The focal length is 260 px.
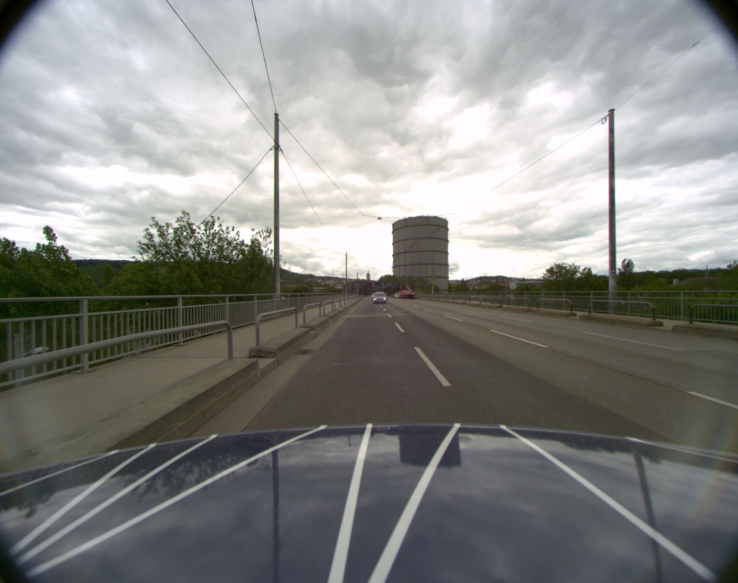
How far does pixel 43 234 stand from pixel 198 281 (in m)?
8.09

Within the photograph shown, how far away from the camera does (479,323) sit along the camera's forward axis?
12.1 metres

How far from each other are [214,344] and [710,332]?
50.0 ft

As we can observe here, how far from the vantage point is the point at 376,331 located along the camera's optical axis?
10818 mm

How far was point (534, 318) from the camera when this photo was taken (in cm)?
1492

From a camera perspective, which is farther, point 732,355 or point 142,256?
point 142,256

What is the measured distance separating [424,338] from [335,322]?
6523 millimetres

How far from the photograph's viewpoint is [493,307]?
74.1 feet

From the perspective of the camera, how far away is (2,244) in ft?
38.9

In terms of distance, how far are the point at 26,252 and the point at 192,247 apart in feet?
36.0

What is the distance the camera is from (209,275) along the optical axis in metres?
12.8

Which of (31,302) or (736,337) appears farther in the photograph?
(31,302)

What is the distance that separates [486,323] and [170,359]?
11516mm

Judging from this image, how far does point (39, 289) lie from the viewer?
12.6 m

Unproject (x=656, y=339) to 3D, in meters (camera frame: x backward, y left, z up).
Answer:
(-8.33, -9.21, -1.46)

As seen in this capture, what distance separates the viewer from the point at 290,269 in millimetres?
18339

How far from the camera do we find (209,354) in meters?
6.44

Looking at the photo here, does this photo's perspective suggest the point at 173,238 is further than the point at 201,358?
Yes

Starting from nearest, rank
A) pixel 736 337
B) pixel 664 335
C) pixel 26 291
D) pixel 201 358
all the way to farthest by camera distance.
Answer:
pixel 201 358, pixel 736 337, pixel 664 335, pixel 26 291

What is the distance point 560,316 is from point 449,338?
1015cm

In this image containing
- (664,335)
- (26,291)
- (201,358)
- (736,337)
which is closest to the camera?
(201,358)

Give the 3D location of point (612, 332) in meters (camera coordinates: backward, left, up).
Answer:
(-9.78, -9.14, -1.42)

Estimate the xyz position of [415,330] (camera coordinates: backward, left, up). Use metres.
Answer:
(-10.33, -1.80, -1.46)
